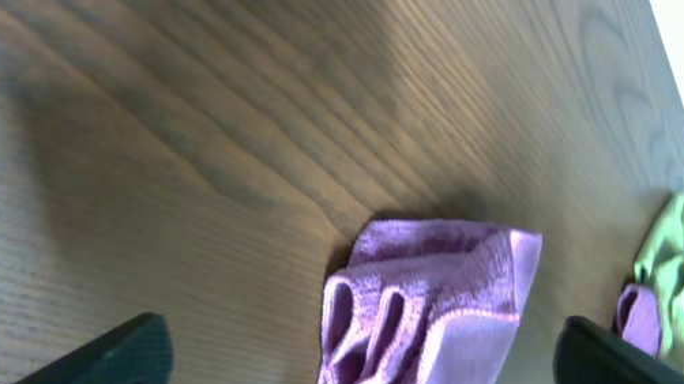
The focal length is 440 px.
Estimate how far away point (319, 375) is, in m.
0.230
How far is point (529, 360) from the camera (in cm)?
39.8
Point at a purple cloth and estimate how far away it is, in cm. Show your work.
Pixel: (638, 320)
Edges: (616, 320), (660, 320)
Span in pixels = 660 − 616 = 44 px
Real span ≈ 5.1 cm
Depth = focal length × real span / span in pixels = 440 × 5.1 / 44 = 51.0 cm
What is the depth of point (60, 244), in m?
0.144
